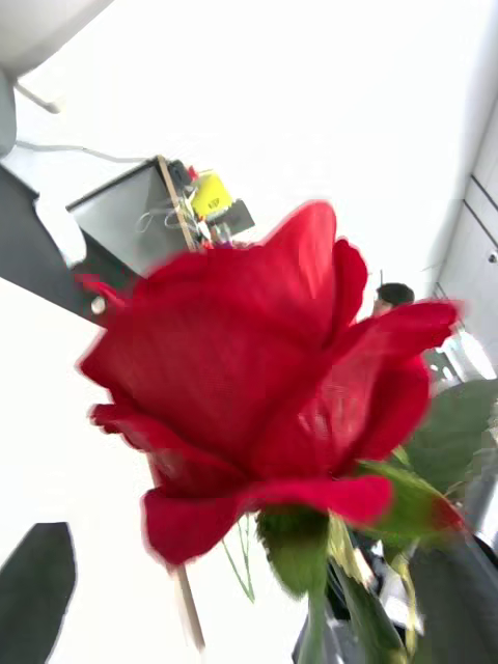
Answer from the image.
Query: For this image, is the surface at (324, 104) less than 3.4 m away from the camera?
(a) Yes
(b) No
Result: a
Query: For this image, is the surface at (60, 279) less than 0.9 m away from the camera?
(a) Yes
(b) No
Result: b
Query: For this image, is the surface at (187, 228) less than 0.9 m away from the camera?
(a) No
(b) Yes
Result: a
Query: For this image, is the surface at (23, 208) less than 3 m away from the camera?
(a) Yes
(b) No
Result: a
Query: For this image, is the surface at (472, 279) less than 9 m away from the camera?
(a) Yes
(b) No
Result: a
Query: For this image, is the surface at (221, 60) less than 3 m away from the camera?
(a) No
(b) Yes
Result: b
